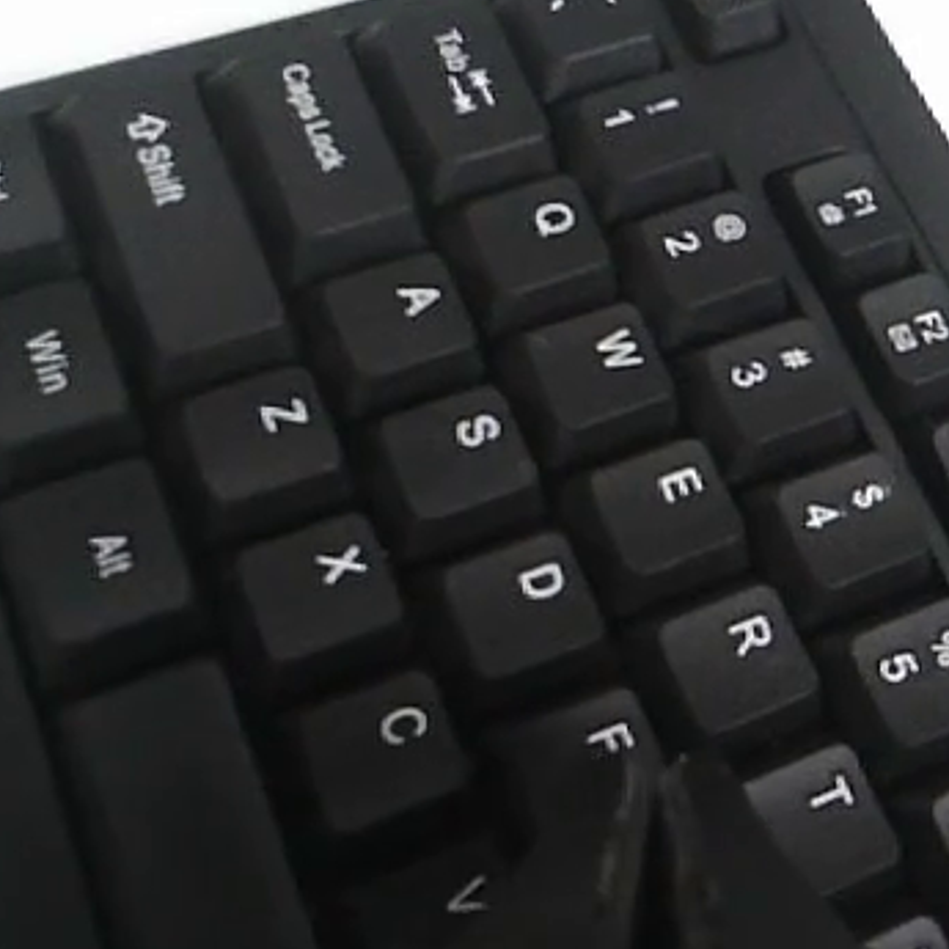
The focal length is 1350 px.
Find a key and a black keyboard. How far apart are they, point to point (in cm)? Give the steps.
Key: pixel (26, 358), depth: about 14.7 cm
Black keyboard: pixel (350, 419), depth: about 15.1 cm
Offset in the image plane: about 3.5 cm
Depth offset = 15.1 - 14.7 = 0.4 cm
Distance = sqrt(offset in the image plane^2 + depth offset^2) = sqrt(3.5^2 + 0.4^2) = 3.5 cm
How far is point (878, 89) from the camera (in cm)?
17.5
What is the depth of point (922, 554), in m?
0.15
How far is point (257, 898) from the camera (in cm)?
13.0
